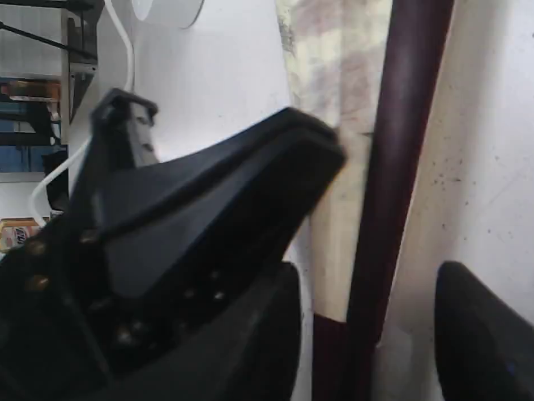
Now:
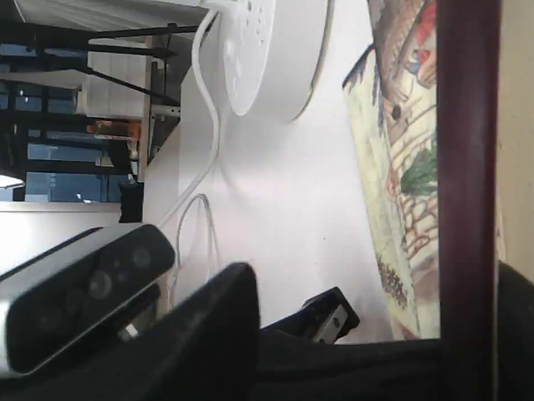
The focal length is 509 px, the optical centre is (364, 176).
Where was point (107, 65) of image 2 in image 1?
[19, 21]
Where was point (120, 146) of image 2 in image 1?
[40, 110]
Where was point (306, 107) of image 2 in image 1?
[199, 4]
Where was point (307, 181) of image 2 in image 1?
[204, 68]
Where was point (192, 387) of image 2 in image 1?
on the gripper
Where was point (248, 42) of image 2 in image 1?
out of view
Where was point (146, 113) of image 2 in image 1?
[65, 71]
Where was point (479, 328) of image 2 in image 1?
on the gripper
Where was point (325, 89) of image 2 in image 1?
out of view
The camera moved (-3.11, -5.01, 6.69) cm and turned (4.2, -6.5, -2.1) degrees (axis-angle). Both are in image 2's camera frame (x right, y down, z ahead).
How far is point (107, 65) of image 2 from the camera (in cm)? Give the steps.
Match in image 1: (19, 21)
Lens distortion: small
Corrected for the turn = (19, 21) rotated by (-4.2, 6.5, 2.1) degrees = (108, 59)
Disparity in y = 59 - 65 = -6 px, too small to triangulate
Depth: about 315.2 cm
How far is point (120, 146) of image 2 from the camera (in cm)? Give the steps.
Match in image 1: (40, 110)
Lens distortion: small
Corrected for the turn = (40, 110) rotated by (-4.2, 6.5, 2.1) degrees = (120, 141)
Disparity in y = 141 - 146 = -5 px, too small to triangulate
Depth: about 356.1 cm
